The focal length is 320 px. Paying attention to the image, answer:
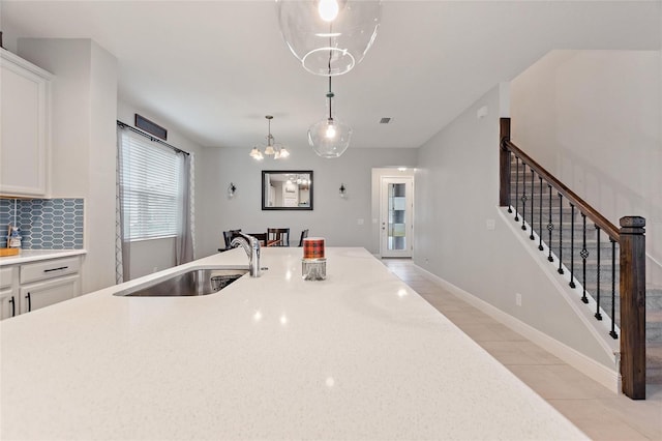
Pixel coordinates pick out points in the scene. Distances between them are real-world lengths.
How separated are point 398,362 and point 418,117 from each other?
448 centimetres

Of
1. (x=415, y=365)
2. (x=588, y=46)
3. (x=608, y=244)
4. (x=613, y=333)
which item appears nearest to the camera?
(x=415, y=365)

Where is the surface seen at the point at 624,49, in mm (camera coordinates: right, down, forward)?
(2556, -1492, 2746)

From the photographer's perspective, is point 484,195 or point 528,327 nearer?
point 528,327

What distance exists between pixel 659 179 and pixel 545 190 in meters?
1.27

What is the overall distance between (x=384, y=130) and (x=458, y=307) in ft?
9.82

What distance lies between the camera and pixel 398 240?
345 inches

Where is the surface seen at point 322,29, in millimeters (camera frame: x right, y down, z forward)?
(-33, -706, 1165)

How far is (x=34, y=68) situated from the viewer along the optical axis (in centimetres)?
243

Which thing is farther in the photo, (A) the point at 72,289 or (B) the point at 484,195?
(B) the point at 484,195

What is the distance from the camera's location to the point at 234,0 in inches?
83.1

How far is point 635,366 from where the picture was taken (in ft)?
6.35

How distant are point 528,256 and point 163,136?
16.7 ft

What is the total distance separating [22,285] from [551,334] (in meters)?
3.94

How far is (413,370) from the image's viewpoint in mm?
578

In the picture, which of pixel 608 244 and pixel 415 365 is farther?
pixel 608 244

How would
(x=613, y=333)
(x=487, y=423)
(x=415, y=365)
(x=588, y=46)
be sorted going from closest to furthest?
(x=487, y=423), (x=415, y=365), (x=613, y=333), (x=588, y=46)

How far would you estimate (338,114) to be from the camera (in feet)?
14.4

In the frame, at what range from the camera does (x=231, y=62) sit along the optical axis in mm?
2953

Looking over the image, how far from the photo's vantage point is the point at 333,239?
6512 millimetres

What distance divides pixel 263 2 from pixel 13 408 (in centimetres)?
242

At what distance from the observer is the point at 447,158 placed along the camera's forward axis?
4.96 meters

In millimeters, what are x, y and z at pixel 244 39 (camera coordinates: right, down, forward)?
(-705, -1473, 2570)
